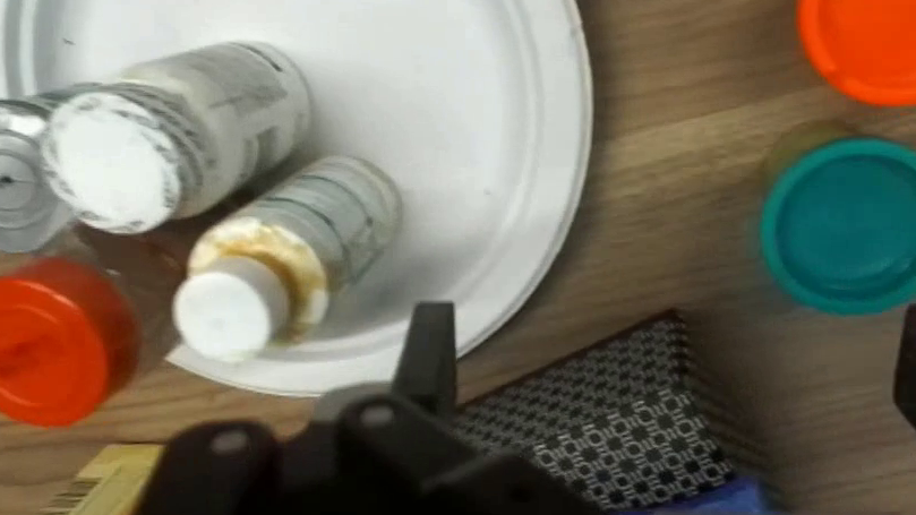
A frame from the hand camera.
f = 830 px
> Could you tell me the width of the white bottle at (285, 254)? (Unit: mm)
Around 38 mm across.
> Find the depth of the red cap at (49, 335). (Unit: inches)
It's 8.5 in away.
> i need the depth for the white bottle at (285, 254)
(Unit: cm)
Somewhere near 23.0 cm.
